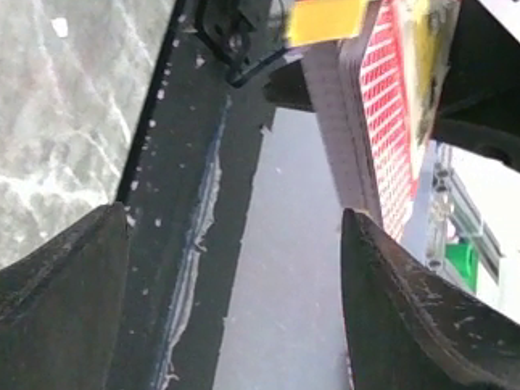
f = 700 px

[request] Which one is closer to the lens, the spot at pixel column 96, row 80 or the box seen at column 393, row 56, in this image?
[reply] The box seen at column 393, row 56.
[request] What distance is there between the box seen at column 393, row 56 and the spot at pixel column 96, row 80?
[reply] 26.8 cm.
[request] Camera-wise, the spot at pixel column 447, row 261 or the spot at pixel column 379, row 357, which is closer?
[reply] The spot at pixel column 379, row 357.
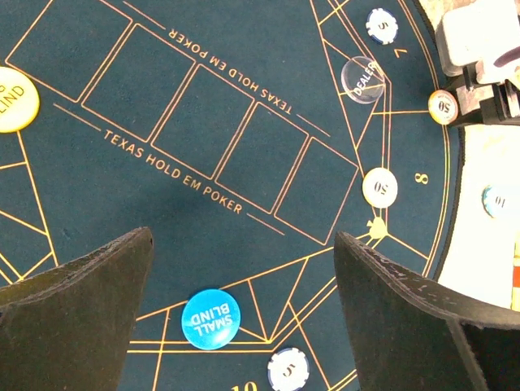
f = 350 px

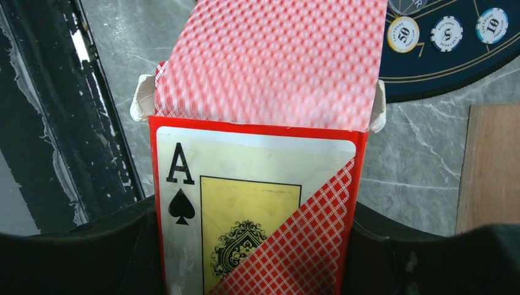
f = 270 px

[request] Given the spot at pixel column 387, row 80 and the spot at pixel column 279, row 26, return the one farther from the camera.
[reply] The spot at pixel column 387, row 80.
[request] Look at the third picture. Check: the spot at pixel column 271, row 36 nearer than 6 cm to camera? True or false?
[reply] False.
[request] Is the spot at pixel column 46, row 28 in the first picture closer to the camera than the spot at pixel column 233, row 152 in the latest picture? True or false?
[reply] False.
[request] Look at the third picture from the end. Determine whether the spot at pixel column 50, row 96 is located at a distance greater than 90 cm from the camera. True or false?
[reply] False.
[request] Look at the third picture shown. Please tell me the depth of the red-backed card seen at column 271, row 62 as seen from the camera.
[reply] 7.8 cm.
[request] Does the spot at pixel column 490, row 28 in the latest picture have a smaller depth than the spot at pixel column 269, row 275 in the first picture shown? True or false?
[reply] True.
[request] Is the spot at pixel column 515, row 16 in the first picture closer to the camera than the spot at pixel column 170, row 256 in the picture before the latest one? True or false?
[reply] True.
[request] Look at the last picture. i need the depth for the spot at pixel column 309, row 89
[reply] 7.5 cm.
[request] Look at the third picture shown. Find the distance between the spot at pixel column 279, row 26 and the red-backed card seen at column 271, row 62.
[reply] 1.4 cm.
